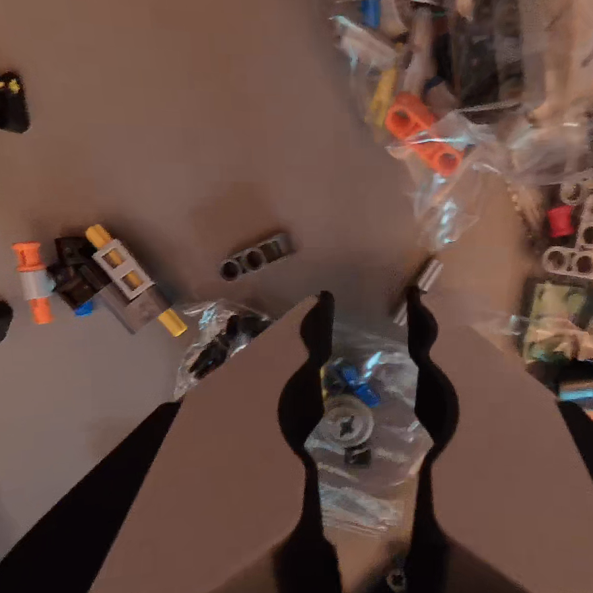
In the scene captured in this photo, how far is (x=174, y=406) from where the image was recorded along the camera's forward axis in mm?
95

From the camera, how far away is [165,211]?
0.174m

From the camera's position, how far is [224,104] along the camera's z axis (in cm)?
16.5

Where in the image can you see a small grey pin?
(426, 277)

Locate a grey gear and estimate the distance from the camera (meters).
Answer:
(354, 407), 0.169 meters

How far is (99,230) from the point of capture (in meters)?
0.169

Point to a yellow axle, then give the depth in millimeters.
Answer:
(173, 322), 170 millimeters

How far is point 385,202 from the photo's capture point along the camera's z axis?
16.1 centimetres

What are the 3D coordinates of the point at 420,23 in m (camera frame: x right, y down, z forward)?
(0.032, -0.066, 0.135)

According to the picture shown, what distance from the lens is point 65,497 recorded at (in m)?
0.078

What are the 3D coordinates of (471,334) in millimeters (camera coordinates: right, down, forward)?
(38, 9, 108)

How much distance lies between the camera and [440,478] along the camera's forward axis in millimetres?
74

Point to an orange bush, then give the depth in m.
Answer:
[28,255], 0.168 m

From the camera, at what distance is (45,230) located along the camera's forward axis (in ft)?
0.597

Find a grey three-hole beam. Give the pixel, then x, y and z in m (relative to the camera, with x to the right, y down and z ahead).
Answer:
(254, 256), at (-0.011, -0.011, 0.169)
